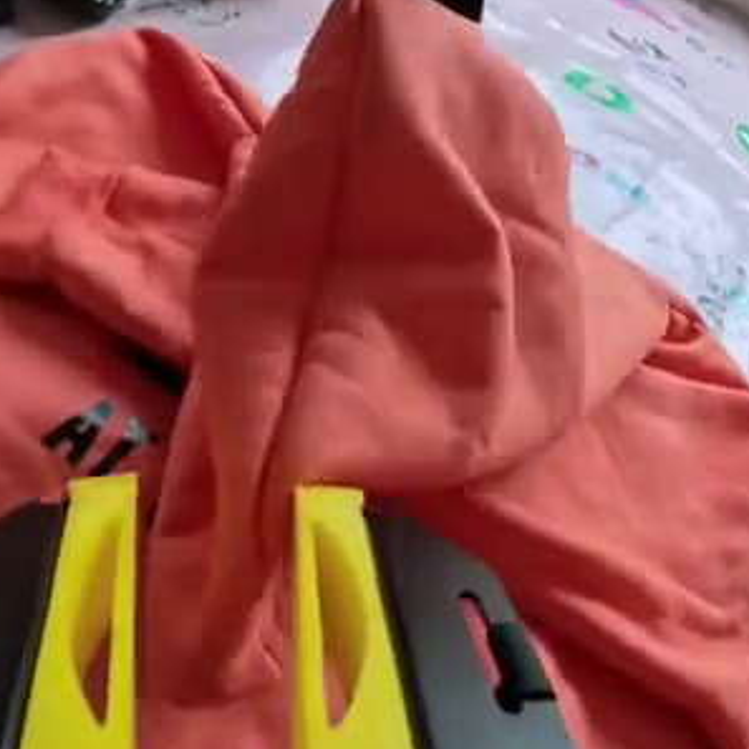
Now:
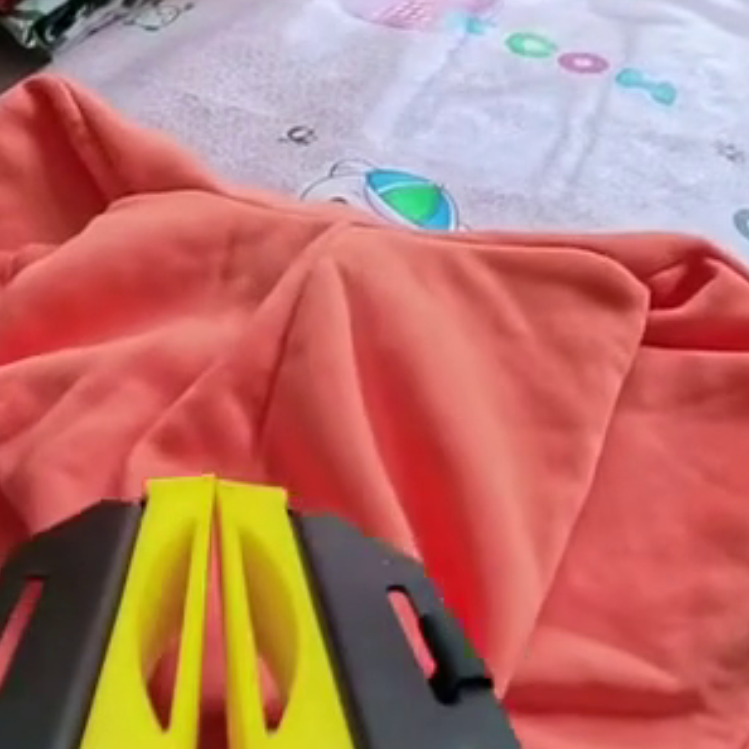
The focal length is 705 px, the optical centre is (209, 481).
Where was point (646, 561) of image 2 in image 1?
[683, 523]
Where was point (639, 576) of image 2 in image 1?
[681, 533]
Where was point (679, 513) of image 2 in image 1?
[700, 492]
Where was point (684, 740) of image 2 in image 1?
[732, 655]
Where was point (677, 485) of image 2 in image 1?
[694, 473]
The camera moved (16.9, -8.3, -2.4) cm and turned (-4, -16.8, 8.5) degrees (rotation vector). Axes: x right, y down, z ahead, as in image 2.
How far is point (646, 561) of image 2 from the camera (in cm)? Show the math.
In image 1: (683, 523)
Lens distortion: too large to triangulate
Depth by eye ≈ 28.9 cm
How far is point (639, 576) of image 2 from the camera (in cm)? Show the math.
In image 1: (681, 533)
Lens distortion: too large to triangulate
Depth by eye ≈ 28.6 cm
